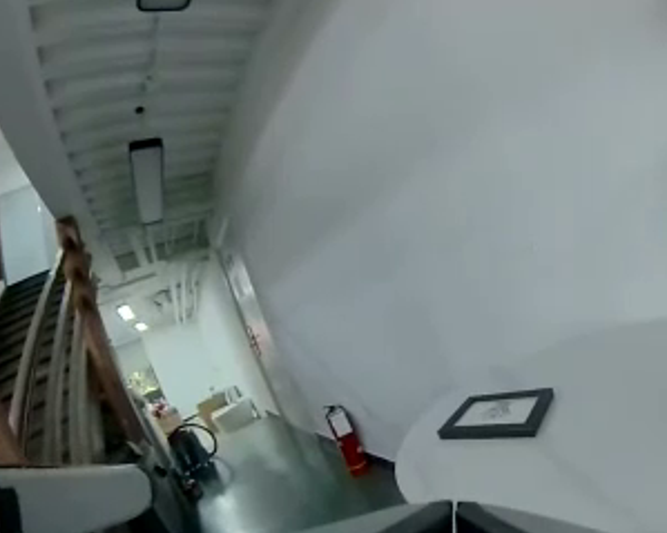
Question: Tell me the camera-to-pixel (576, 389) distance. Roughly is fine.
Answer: 38 centimetres

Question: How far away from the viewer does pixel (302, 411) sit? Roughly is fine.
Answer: 292 centimetres

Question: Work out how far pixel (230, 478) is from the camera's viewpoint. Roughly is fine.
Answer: 272 centimetres

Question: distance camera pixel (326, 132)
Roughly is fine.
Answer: 146 centimetres

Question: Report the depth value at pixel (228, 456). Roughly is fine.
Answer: 333 centimetres

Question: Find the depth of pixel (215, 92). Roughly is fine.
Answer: 239 centimetres

